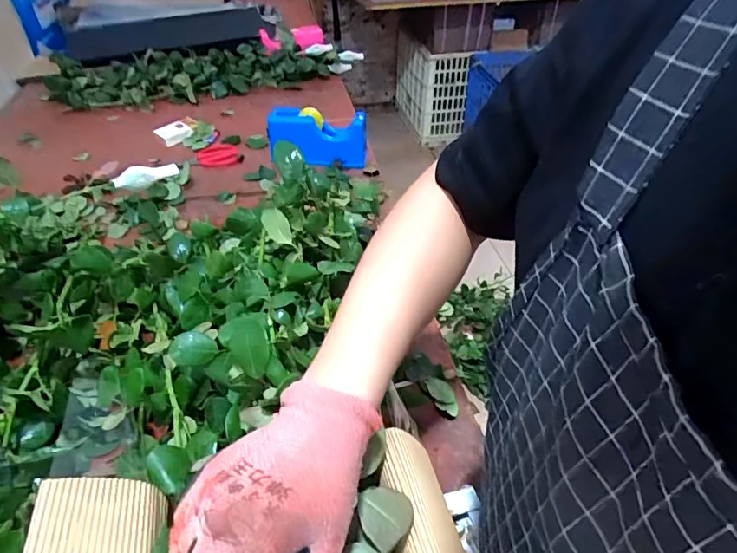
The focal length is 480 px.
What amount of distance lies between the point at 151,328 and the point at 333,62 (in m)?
1.287

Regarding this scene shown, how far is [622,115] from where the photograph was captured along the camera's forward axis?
19.7 cm

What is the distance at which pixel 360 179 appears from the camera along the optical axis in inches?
38.67

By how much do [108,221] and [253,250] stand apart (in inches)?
18.77

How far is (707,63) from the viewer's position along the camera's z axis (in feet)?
0.581

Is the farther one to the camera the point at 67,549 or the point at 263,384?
the point at 263,384

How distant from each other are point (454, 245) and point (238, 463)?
0.673ft

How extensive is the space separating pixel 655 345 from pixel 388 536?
0.212 meters

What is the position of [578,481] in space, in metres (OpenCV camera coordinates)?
(0.087, 0.085, 0.199)

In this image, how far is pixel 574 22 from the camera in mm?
252

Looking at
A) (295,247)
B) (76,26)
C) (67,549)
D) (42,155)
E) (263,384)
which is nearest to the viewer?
(67,549)

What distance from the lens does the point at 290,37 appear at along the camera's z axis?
1730 millimetres

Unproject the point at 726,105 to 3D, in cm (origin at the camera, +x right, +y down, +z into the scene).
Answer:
(12.5, -6.0, 16.9)

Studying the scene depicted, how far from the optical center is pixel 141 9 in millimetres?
1868

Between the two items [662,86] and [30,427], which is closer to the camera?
[662,86]

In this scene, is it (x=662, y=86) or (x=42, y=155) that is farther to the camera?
(x=42, y=155)

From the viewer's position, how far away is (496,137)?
322mm

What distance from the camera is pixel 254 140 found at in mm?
1134

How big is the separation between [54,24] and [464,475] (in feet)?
7.592

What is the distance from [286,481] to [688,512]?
7.05 inches

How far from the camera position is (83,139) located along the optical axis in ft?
4.454

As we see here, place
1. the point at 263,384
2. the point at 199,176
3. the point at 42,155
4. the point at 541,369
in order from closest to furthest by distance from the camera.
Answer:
1. the point at 541,369
2. the point at 263,384
3. the point at 199,176
4. the point at 42,155

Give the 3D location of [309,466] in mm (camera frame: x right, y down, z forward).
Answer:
(-32, 103, 260)
